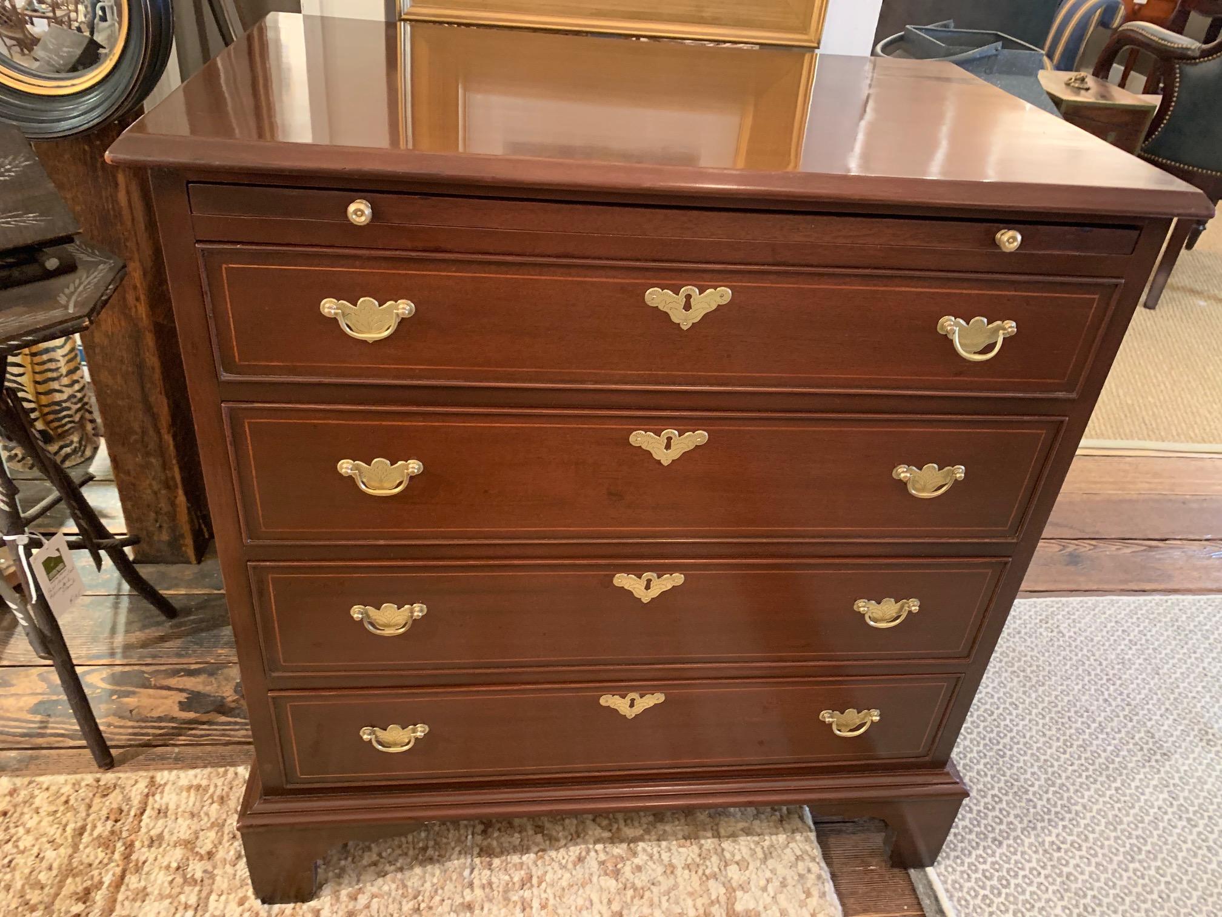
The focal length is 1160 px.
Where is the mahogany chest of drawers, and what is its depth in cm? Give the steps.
Pixel: (624, 412)
Opposite edges: (205, 449), (1107, 368)
Apparent span = √((1107 − 205)² + (449 − 368)²) = 906 px
Actual span ≈ 76.3 cm
Depth = focal length × actual span ÷ apparent span = 1160 × 76.3 ÷ 906 = 97.7 cm
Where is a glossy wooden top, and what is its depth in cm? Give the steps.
Pixel: (631, 125)
Opposite edges: (134, 125), (1204, 202)
Apparent span = √((1204 − 134)² + (202 − 125)²) = 1073 px
Actual span ≈ 86.5 cm
Depth = focal length × actual span ÷ apparent span = 1160 × 86.5 ÷ 1073 = 93.5 cm
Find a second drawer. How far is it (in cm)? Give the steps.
Pixel: (631, 472)
Opposite edges: (240, 472), (1040, 466)
Apparent span = √((1040 − 240)² + (472 − 466)²) = 800 px
Actual span ≈ 68.2 cm
Depth = focal length × actual span ÷ apparent span = 1160 × 68.2 ÷ 800 = 98.9 cm
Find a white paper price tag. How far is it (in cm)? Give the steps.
Pixel: (57, 574)
Opposite edges: (49, 541), (66, 610)
Apparent span = √((66 − 49)² + (610 − 541)²) = 71 px
Actual span ≈ 7.7 cm
Depth = focal length × actual span ÷ apparent span = 1160 × 7.7 ÷ 71 = 125.8 cm
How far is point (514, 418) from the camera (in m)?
0.952
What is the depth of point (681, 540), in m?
1.037
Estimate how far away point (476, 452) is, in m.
0.963
